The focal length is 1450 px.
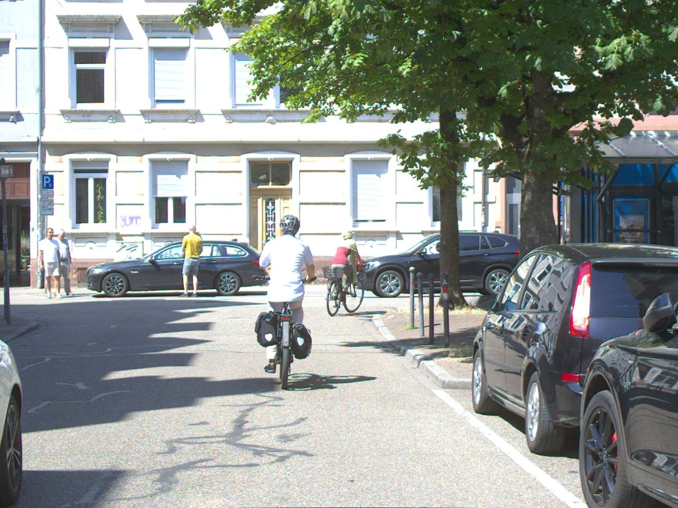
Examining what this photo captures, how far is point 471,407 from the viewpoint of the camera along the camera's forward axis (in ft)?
46.3

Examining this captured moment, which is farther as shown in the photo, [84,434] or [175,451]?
[84,434]

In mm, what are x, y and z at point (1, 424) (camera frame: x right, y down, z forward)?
(-1789, 899, 7691)

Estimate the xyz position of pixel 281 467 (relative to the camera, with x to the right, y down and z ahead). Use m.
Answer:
(-0.40, 1.46, 10.03)

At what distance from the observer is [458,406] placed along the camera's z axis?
46.4ft

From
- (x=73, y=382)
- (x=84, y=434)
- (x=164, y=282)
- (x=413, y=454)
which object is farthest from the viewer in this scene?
(x=164, y=282)

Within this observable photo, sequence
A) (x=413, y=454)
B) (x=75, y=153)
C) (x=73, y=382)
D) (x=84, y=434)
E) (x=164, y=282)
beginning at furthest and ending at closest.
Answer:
(x=75, y=153)
(x=164, y=282)
(x=73, y=382)
(x=84, y=434)
(x=413, y=454)

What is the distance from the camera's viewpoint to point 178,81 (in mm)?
43546

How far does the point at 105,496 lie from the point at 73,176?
116 feet

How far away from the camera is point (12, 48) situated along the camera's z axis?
142 ft

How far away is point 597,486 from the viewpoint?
327 inches

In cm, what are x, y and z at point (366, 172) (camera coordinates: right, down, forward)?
(83, -246, 4379)

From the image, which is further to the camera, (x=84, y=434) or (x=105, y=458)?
(x=84, y=434)

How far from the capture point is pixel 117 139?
43.2 metres

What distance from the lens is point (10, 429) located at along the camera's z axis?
7.97m

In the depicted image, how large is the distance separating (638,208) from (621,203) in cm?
31

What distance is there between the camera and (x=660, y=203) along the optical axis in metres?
24.7

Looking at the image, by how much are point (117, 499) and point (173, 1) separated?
3597cm

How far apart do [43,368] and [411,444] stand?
317 inches

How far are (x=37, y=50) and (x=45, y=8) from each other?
126cm

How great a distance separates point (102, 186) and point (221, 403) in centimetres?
3021

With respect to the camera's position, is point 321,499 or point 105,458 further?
point 105,458

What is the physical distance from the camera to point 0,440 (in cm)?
763
